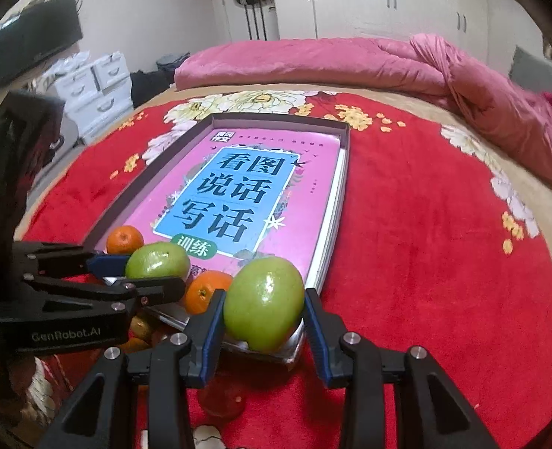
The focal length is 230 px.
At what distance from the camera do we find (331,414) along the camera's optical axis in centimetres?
10.2

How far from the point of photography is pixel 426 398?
0.042m

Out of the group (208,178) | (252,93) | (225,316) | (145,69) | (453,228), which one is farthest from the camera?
(145,69)

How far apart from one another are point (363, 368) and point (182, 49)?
2950mm

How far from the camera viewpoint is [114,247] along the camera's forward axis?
0.169 m

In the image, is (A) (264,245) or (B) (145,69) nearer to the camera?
(A) (264,245)

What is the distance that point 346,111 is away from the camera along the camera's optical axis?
0.367 m

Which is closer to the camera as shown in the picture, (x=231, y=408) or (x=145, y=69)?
(x=231, y=408)

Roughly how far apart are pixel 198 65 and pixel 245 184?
0.693 meters

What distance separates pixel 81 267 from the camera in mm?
129

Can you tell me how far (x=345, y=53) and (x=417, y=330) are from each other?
73.9 cm

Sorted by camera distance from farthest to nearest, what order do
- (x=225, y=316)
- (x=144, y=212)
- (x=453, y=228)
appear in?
(x=144, y=212) > (x=453, y=228) > (x=225, y=316)

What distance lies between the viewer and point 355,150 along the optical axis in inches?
11.40

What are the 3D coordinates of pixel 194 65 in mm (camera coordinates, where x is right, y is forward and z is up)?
(-285, 643, 579)

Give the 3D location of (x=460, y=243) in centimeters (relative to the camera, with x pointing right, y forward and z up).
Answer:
(19.0, 17.7, -1.7)

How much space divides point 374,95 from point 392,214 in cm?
46.4

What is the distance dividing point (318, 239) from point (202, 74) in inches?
29.12

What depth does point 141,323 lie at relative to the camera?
140 millimetres

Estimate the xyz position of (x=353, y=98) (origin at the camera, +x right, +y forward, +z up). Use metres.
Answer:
(0.159, 0.397, 0.258)

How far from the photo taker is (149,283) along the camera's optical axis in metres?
0.123

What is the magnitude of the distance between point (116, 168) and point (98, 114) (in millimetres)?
1213

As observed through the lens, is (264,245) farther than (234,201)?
No

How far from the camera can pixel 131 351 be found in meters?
0.122
